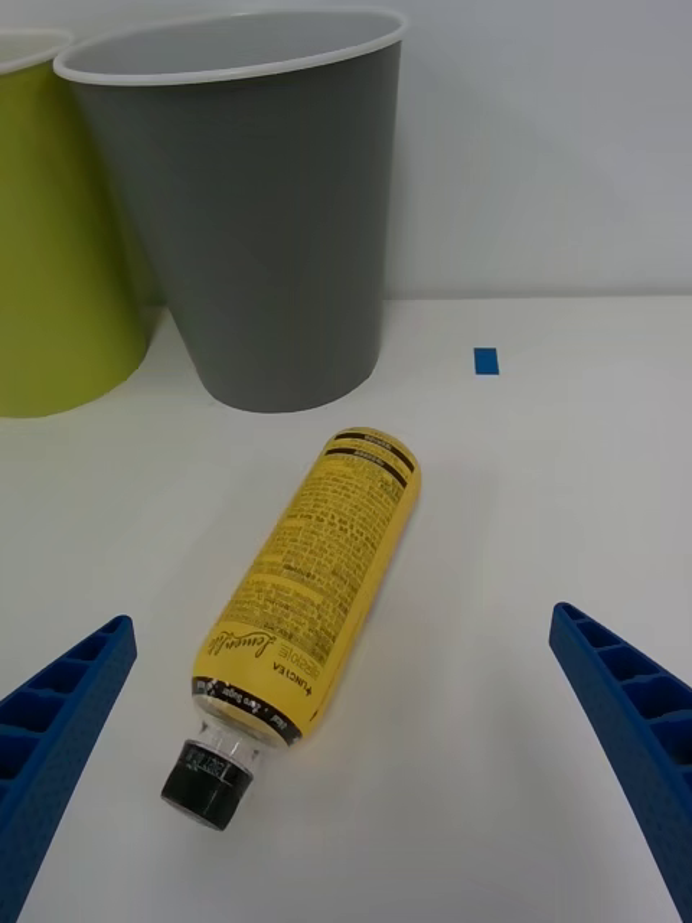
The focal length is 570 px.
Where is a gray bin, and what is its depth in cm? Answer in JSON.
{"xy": [260, 218], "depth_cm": 32.2}
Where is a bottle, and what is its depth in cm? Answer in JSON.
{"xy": [303, 599], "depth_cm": 25.4}
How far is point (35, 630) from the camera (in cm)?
31.9
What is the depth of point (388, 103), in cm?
32.7
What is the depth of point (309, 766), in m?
0.26
